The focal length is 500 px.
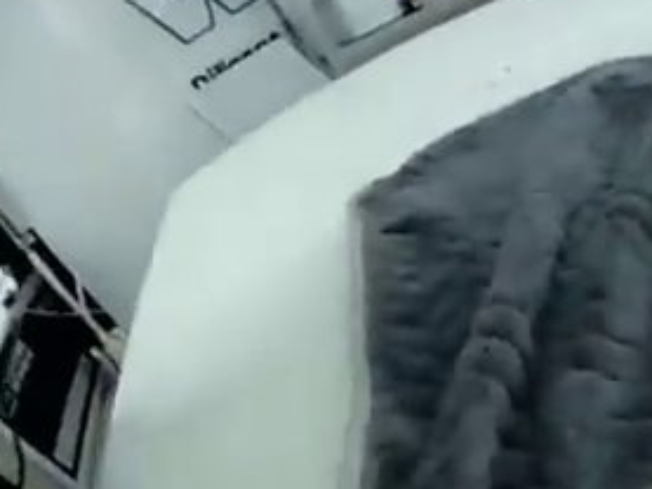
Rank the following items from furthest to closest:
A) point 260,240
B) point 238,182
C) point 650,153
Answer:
point 238,182, point 260,240, point 650,153

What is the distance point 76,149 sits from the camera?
247.1 centimetres

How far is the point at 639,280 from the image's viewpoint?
0.142 meters

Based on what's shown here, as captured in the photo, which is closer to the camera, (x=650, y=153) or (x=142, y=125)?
(x=650, y=153)

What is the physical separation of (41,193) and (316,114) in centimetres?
238.8

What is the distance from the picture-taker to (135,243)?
2734 millimetres

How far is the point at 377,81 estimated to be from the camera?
60.8 centimetres

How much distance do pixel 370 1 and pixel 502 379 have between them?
7.587ft

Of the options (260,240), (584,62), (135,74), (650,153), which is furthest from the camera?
(135,74)

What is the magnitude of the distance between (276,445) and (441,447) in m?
0.103

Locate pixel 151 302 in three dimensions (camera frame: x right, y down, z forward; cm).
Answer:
(-18.5, 5.4, 49.8)

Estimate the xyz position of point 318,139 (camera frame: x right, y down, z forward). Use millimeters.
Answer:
(-10, -117, 546)

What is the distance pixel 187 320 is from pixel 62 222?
2552 millimetres

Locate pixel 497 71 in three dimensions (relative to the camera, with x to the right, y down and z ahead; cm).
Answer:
(14.6, -16.2, 40.8)

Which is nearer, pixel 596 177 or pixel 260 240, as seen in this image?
pixel 596 177

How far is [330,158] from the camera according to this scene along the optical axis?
18.43 inches

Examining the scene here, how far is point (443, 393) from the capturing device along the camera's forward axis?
0.156 meters

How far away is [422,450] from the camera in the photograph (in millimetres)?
143

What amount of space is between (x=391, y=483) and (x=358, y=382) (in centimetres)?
7.5

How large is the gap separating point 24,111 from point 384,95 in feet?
8.317

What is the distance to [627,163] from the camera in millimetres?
181

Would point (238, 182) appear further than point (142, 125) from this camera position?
No

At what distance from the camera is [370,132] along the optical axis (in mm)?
459
